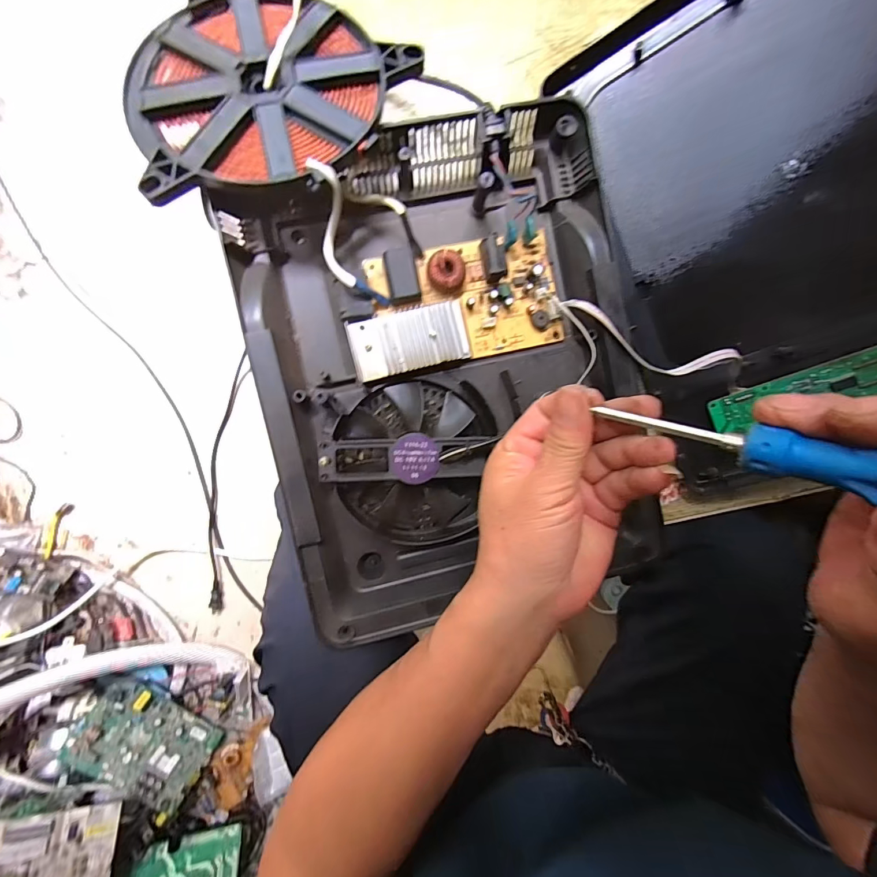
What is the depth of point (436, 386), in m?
0.298
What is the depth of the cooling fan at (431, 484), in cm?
32.4
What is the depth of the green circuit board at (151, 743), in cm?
70.2
